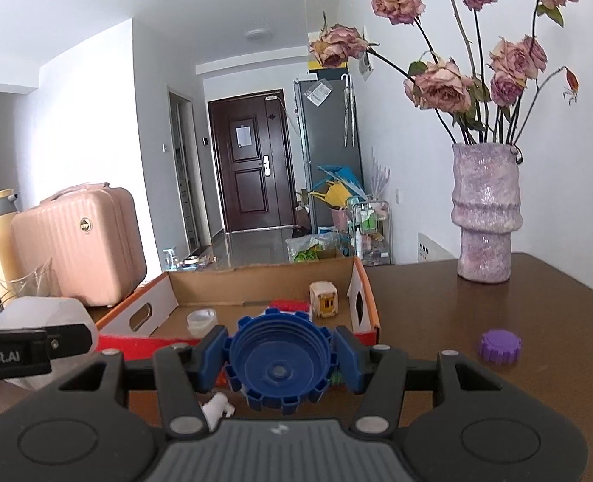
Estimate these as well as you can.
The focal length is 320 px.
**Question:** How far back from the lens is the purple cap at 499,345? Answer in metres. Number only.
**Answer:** 0.29

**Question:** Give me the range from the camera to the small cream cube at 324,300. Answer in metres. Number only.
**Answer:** 0.44

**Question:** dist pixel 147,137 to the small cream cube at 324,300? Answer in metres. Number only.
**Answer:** 2.90

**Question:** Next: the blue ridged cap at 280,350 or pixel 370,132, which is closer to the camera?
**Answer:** blue ridged cap at 280,350

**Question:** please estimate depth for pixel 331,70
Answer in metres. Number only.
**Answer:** 2.82

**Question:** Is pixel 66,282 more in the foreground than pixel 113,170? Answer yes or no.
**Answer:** Yes.

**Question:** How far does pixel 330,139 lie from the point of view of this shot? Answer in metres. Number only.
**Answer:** 2.94

